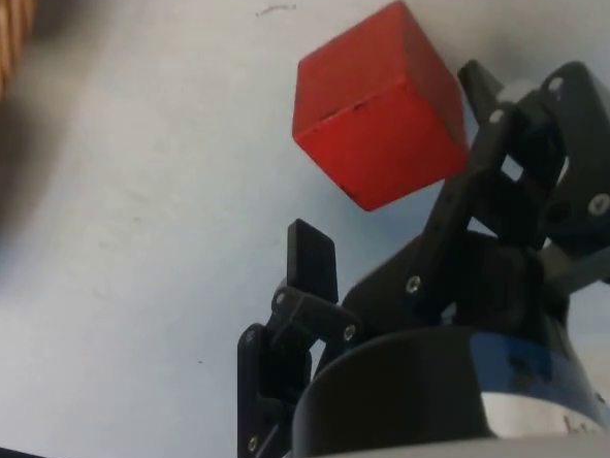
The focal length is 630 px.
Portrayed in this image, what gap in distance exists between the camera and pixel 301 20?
246mm

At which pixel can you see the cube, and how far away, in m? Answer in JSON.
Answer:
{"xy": [380, 105], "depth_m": 0.203}

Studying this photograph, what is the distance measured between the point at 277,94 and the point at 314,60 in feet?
0.105

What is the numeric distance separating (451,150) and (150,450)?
478mm

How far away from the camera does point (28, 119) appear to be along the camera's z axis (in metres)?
0.290

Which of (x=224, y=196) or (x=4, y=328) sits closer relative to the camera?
(x=224, y=196)

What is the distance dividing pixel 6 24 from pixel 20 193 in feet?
0.538

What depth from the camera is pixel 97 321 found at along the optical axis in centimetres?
41.8

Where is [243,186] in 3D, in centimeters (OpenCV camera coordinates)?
(-3.1, -2.1, 31.6)

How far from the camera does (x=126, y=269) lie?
1.224 ft

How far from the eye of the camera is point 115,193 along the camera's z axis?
0.324 metres

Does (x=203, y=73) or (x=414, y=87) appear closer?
(x=414, y=87)

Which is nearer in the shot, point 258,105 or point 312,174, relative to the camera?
point 258,105

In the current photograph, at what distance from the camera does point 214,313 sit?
0.404 m

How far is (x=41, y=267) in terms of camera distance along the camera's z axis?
0.375 m

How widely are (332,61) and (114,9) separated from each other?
0.288 ft

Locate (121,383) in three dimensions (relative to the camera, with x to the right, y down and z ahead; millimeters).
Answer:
(-141, 118, 483)

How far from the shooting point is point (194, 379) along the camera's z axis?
1.555ft
